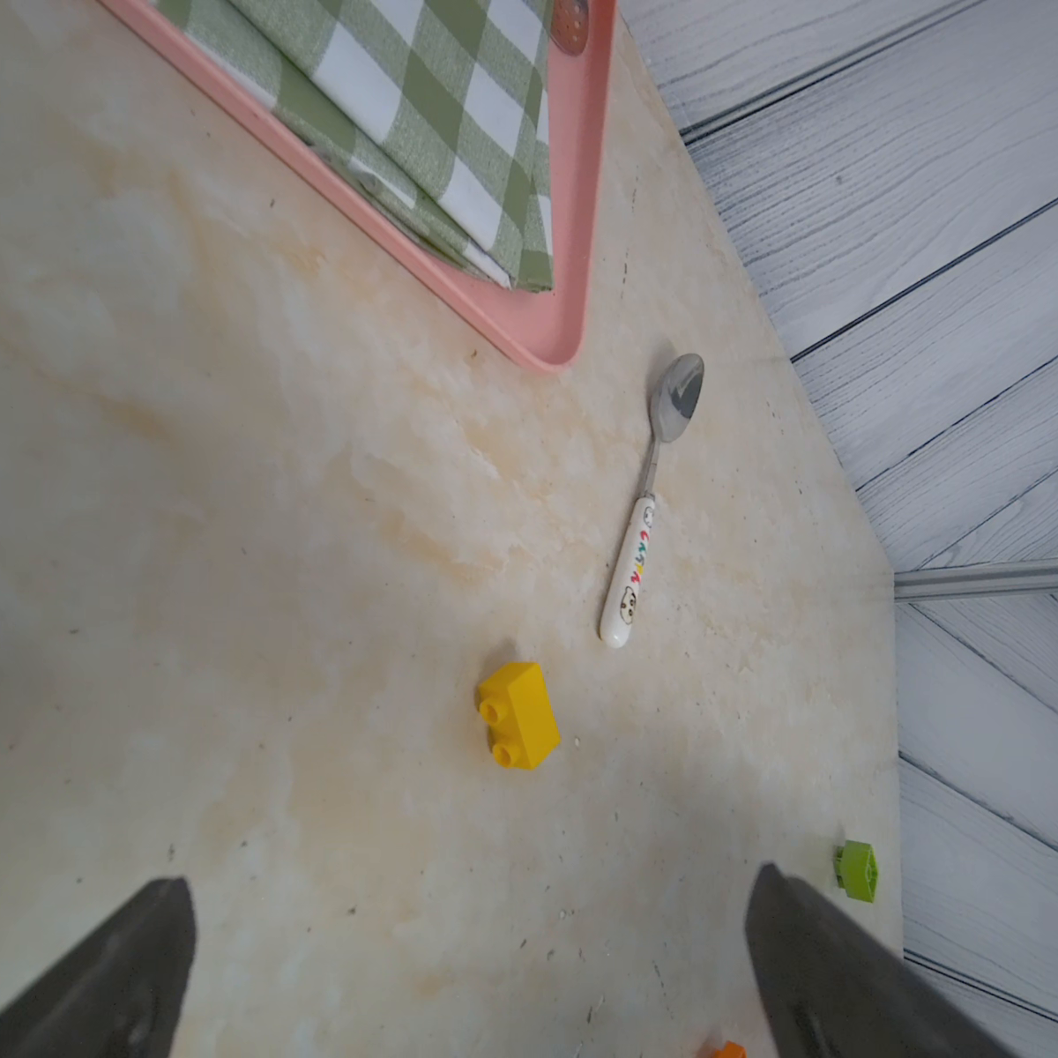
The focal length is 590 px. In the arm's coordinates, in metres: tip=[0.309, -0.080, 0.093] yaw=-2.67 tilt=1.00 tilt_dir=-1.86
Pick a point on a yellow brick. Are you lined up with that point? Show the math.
Yellow brick: pixel (517, 715)
Going straight down, the gripper lands at: (225, 818)
Offset right in the image ≈ 0.099 m
Offset up in the image ≈ 0.020 m
Image right, in the arm's axes = (cos(yaw), sin(yaw)) = (cos(-2.67), sin(-2.67)) = (-0.891, -0.454)
Image up, in the arm's axes = (-sin(yaw), cos(yaw)) = (0.454, -0.891)
Move = offset right * image right + offset up * image up = 0.099 * (-0.891, -0.454) + 0.020 * (0.454, -0.891) = (-0.079, -0.063) m
Goal = tip + move = (0.309, -0.080) + (-0.079, -0.063) = (0.230, -0.143) m
Distance to move = sqrt((-0.079)^2 + (-0.063)^2) = 0.101 m
Lined up (within 0.02 m)? 0.101 >= 0.02, so no
